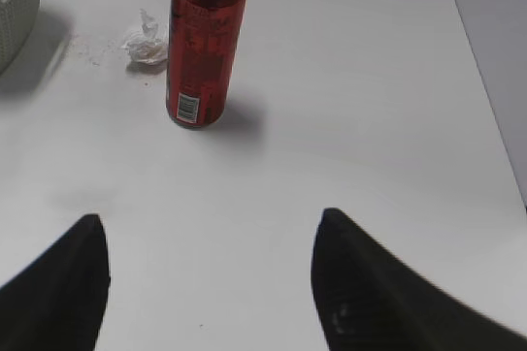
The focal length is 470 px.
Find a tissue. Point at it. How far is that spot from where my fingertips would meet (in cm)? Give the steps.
Where the fingertips would meet: at (213, 252), depth ≈ 12.1 cm
Tissue: at (146, 47), depth ≈ 45.8 cm
Ahead = object depth - fingertip depth = 45.8 - 12.1 = 33.7 cm
Right of the fingertips ≈ -6.8 cm
Down from the fingertips ≈ -12.6 cm
Distance = √(ahead² + right² + down²) = √(33.7² + (-6.8)² + (-12.6)²) = 36.6 cm
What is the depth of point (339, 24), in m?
0.563
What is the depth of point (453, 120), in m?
0.491
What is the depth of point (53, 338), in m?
0.083
